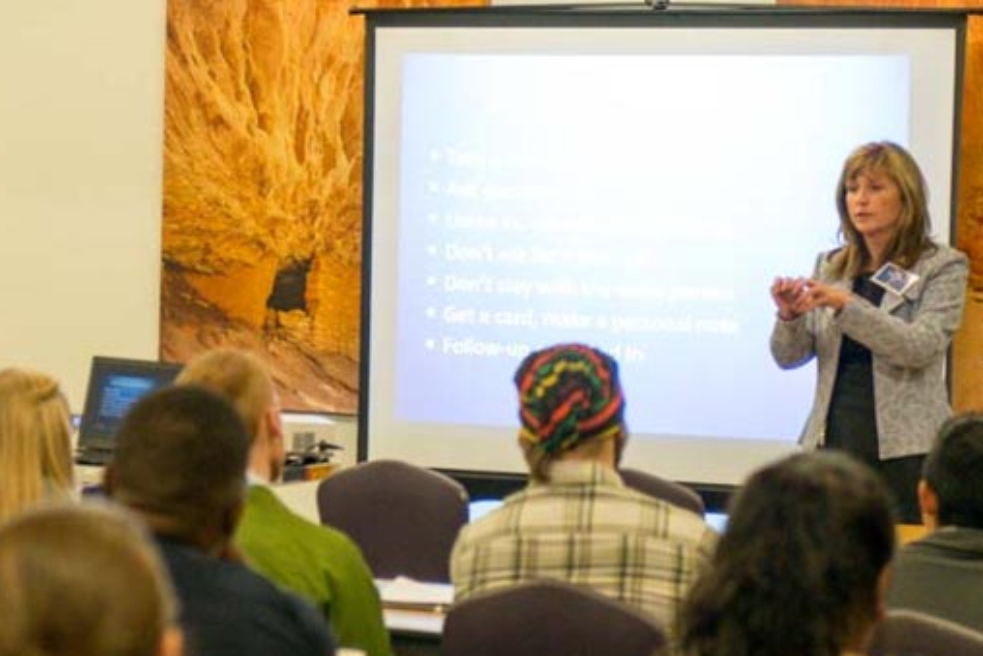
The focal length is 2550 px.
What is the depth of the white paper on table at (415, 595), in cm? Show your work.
Edges: (378, 590), (454, 597)
Physical size ~ 17.3 cm
Size in pixels = sqrt((454 - 378)**2 + (597 - 590)**2) = 76 px
Distance = focal length * physical size / size in pixels = 2550 * 17.3 / 76 = 580.5 cm
